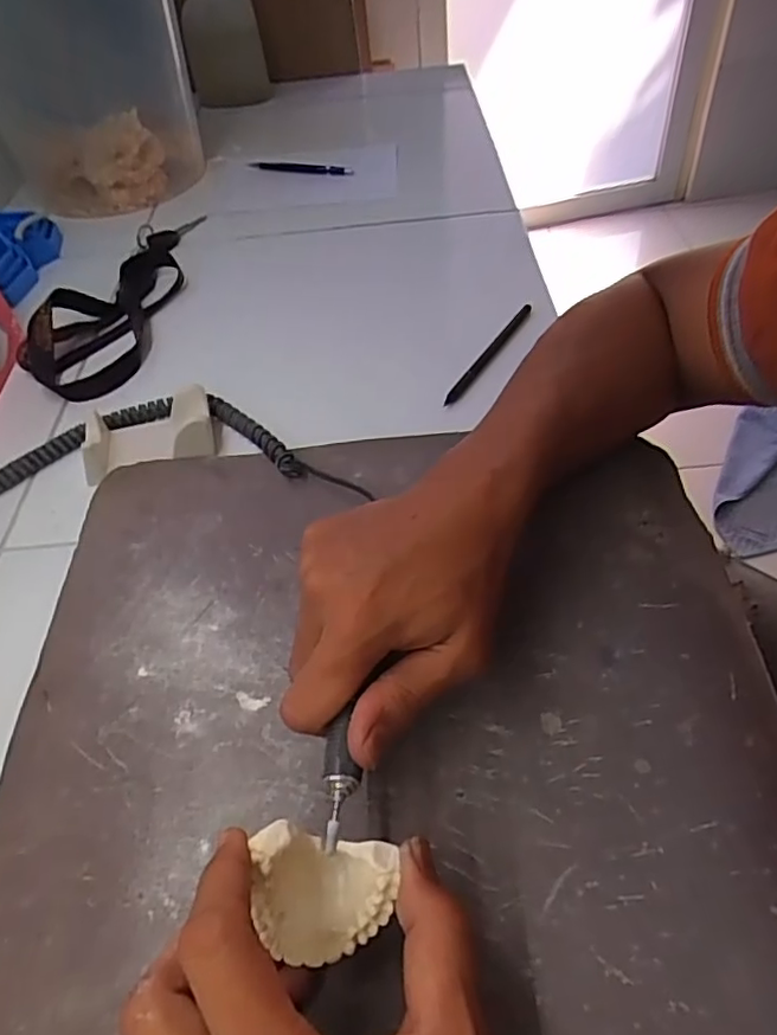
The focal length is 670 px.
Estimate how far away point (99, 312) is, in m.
0.598
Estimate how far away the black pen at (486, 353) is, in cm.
52.3
